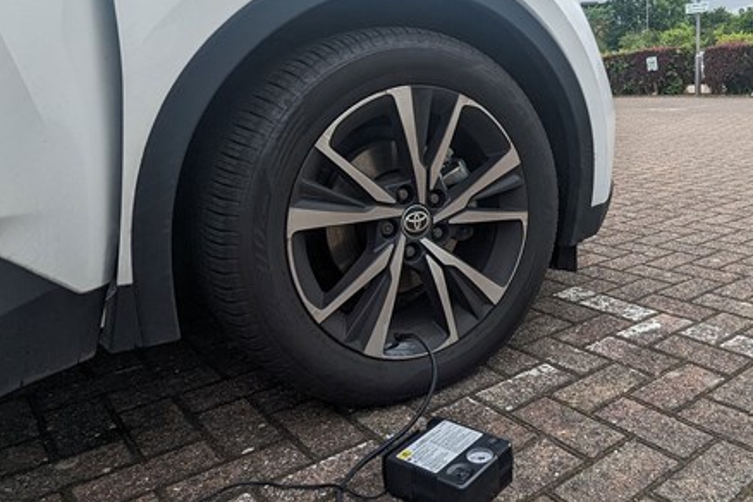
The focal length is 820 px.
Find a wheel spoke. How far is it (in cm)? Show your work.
Pixel: (385, 303)
Endpoints: (373, 356), (403, 236)
Span in pixels = √((403 − 373)² + (356 − 236)²) = 124 px
Physical span ≈ 21.8 cm
Depth = focal length × physical span ÷ span in pixels = 820 × 21.8 ÷ 124 = 144.2 cm
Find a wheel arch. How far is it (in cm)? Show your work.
Pixel: (322, 19)
Endpoints: (136, 188), (535, 19)
Span in pixels = √((535 − 136)² + (188 − 19)²) = 433 px
Physical span ≈ 72.5 cm
Depth = focal length × physical span ÷ span in pixels = 820 × 72.5 ÷ 433 = 137.3 cm
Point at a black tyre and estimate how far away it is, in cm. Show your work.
Pixel: (377, 214)
Endpoints: (263, 365), (490, 62)
Span in pixels = √((490 − 263)² + (365 − 62)²) = 379 px
Physical span ≈ 66.5 cm
Depth = focal length × physical span ÷ span in pixels = 820 × 66.5 ÷ 379 = 143.9 cm
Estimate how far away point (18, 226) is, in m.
1.123
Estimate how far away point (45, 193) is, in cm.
114.1
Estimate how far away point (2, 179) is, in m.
1.100
